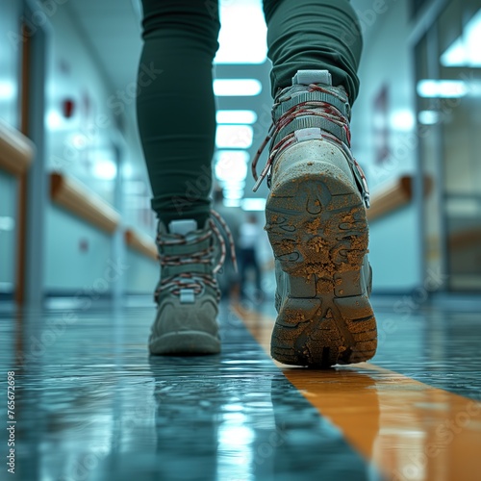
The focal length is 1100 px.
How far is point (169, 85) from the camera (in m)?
1.38
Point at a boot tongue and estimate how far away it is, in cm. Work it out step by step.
Location: (312, 77)
Opposite edges: (292, 78), (331, 78)
Span in pixels = 331 − 292 = 39 px
True span ≈ 4.1 cm
Depth = focal length × true span ÷ span in pixels = 1100 × 4.1 ÷ 39 = 115.6 cm
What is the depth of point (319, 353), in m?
1.15
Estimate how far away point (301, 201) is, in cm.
105.8
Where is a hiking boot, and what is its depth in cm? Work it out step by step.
Location: (316, 229)
Opposite edges: (308, 70), (328, 365)
Span in pixels = √((328 − 308)² + (365 − 70)²) = 296 px
True span ≈ 29.6 cm
Depth = focal length × true span ÷ span in pixels = 1100 × 29.6 ÷ 296 = 110.0 cm
